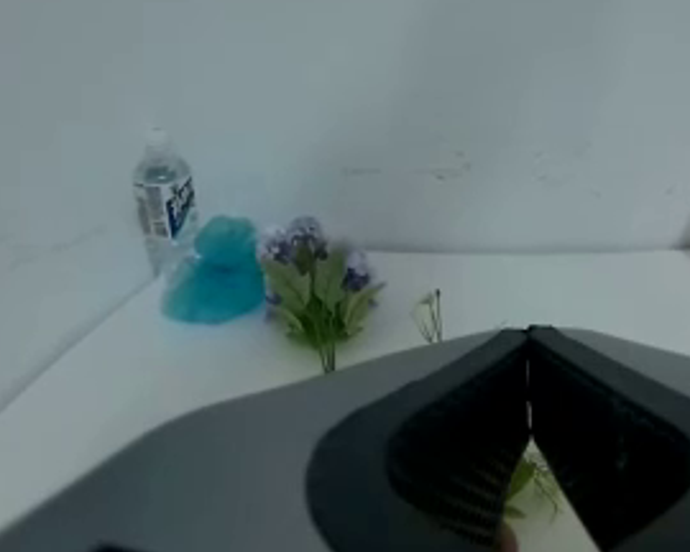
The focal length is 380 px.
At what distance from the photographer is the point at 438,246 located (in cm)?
59.7

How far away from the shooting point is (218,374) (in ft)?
1.411

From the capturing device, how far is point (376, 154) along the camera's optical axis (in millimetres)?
551

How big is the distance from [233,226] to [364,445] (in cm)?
52.6

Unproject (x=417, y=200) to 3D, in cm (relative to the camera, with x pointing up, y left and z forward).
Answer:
(10.8, -10.3, 56.8)

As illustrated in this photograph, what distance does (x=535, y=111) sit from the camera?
446 millimetres

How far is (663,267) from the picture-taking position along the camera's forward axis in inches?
17.71

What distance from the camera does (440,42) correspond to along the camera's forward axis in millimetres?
441

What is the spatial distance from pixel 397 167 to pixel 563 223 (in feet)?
0.875

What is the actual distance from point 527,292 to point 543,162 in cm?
18.8

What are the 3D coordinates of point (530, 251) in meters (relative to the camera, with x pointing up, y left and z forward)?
(0.025, -0.276, 0.558)

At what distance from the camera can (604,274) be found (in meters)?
0.473

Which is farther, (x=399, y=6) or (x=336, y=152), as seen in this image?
(x=336, y=152)

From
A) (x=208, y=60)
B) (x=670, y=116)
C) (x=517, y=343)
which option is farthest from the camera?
(x=208, y=60)

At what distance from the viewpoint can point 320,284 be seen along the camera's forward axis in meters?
0.441

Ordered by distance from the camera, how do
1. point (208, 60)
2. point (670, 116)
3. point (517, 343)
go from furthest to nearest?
point (208, 60), point (670, 116), point (517, 343)

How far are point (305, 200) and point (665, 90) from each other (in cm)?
57.6

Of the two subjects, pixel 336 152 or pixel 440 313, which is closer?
pixel 440 313

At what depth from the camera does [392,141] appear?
21.04 inches

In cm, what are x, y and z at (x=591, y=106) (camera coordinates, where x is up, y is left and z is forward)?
(22.0, -32.7, 41.5)

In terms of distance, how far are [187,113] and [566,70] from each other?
58.3 cm

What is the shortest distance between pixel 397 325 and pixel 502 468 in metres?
0.367
